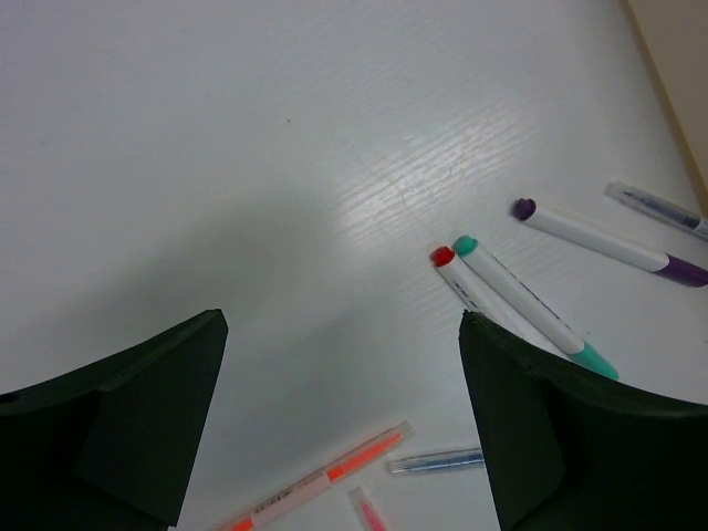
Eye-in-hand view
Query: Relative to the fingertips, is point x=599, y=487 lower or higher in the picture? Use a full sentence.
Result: Point x=599, y=487 is lower in the picture.
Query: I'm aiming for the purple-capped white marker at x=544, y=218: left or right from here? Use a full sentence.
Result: With the gripper as reference, the purple-capped white marker at x=544, y=218 sits to the right.
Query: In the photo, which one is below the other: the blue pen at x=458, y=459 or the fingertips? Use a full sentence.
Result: In the photo, the blue pen at x=458, y=459 is below the fingertips.
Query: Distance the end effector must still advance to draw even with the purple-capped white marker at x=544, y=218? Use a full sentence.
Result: Looking down the gripper's axis, the fingertips are behind the purple-capped white marker at x=544, y=218 by 9.0 cm.
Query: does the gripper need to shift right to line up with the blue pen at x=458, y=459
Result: Yep
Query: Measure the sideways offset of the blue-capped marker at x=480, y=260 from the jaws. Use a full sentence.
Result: To line the gripper up with the blue-capped marker at x=480, y=260, it needs to move 7.4 cm right.
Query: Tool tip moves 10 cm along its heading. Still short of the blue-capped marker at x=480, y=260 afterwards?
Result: Nope
